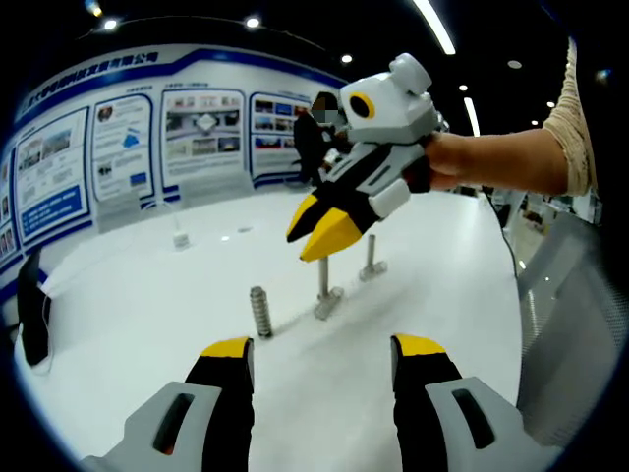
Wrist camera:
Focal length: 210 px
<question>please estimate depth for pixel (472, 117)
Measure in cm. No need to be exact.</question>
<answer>Approximately 305 centimetres</answer>
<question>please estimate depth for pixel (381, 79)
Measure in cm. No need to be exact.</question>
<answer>Approximately 12 centimetres</answer>
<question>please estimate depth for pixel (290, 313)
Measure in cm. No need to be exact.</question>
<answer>Approximately 23 centimetres</answer>
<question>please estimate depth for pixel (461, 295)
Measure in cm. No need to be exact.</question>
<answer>Approximately 24 centimetres</answer>
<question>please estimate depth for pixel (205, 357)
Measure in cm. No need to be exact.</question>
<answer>Approximately 7 centimetres</answer>
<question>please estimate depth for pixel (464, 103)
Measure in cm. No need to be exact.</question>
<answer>Approximately 295 centimetres</answer>
